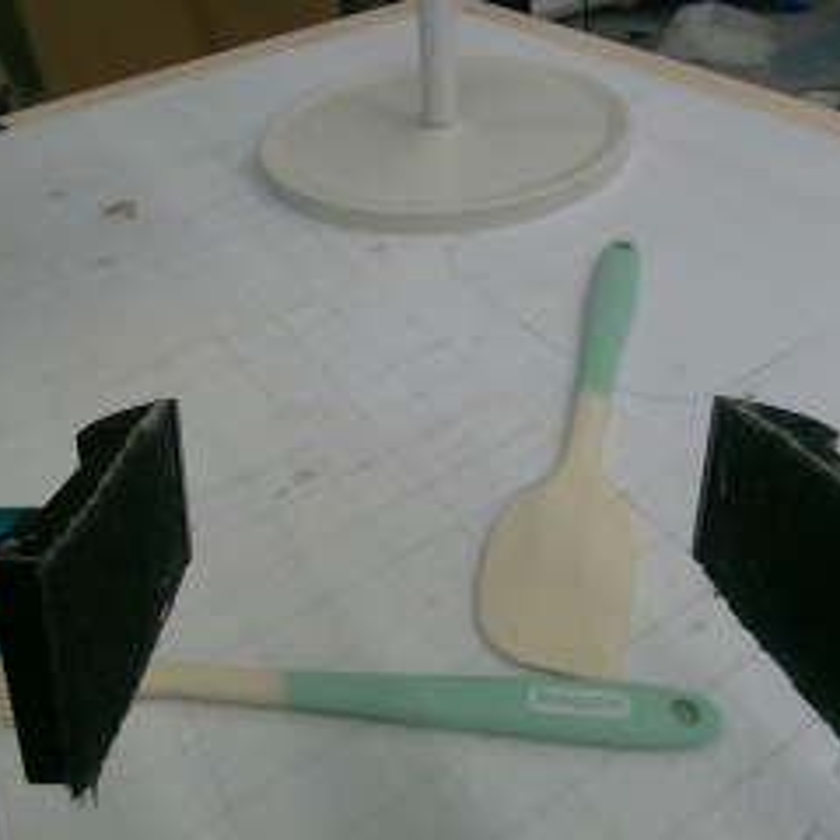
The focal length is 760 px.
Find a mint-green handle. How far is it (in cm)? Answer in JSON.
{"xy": [526, 708], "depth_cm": 18.2}
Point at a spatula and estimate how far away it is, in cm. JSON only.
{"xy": [561, 544], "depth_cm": 22.2}
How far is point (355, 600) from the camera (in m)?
0.217
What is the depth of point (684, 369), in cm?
27.3
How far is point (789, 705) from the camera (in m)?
0.182
